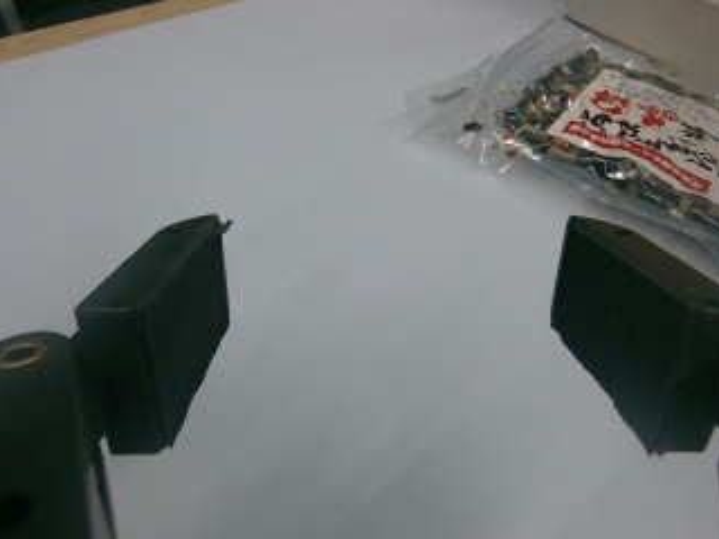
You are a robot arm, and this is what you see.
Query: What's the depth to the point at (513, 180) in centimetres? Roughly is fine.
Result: 26 centimetres.
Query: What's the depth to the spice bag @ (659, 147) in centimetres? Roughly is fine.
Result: 26 centimetres.
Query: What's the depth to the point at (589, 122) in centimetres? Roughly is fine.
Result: 28 centimetres.
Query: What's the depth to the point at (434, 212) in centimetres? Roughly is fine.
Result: 24 centimetres.
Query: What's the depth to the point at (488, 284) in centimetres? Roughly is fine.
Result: 22 centimetres.
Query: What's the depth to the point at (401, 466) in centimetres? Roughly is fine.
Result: 16 centimetres.
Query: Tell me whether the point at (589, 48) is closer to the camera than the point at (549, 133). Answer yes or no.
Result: No.
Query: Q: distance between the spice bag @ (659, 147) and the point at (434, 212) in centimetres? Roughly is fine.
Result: 13 centimetres.
